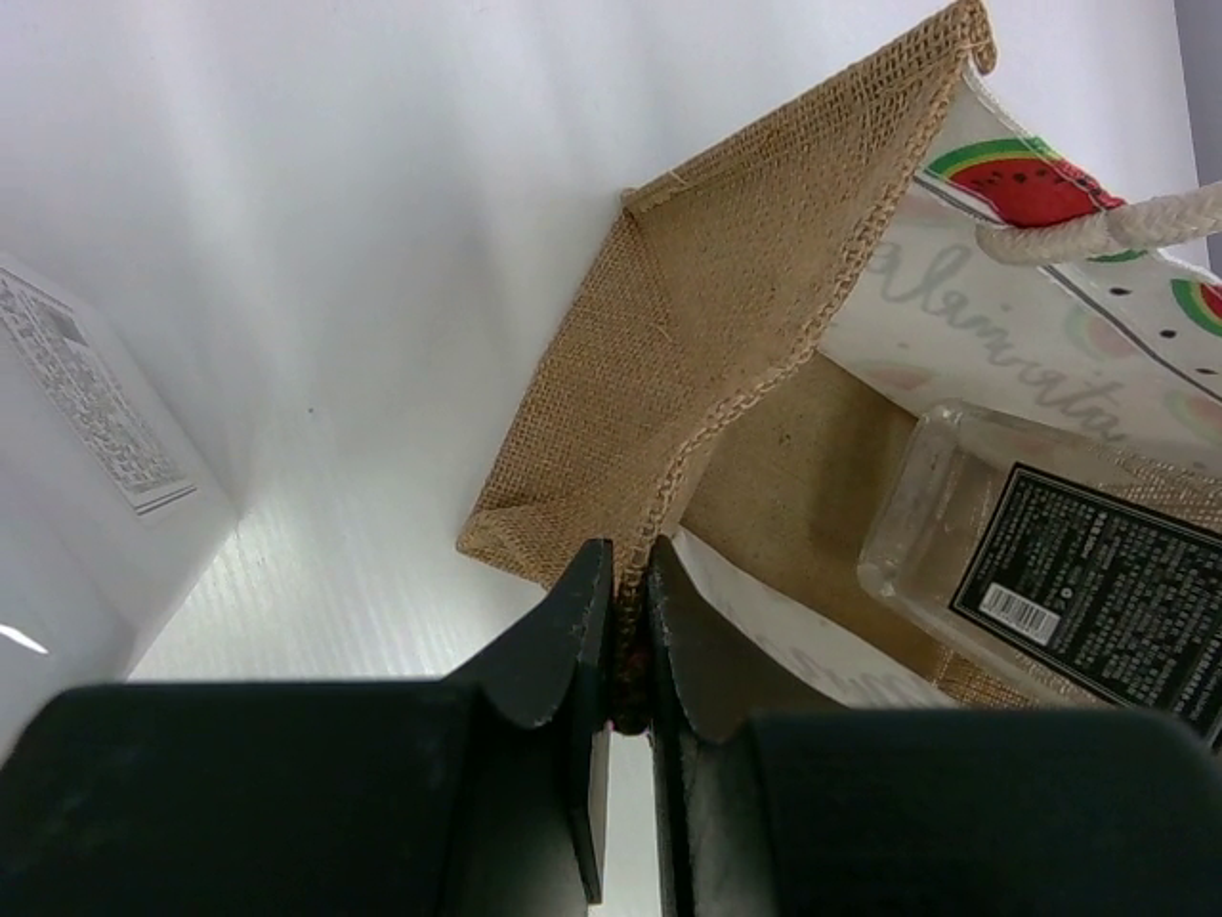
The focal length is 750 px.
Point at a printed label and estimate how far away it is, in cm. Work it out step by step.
Pixel: (1096, 583)
Edges: (1079, 683), (1151, 510)
Apparent span = √((1151 − 1079)² + (683 − 510)²) = 187 px
Real span ≈ 5.8 cm
Depth = focal length × real span / apparent span = 750 × 5.8 / 187 = 23.3 cm
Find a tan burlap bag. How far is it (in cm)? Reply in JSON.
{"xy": [728, 239], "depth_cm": 19.4}
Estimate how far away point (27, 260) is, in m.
0.196
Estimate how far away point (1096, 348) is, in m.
0.194
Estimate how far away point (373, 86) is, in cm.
22.9
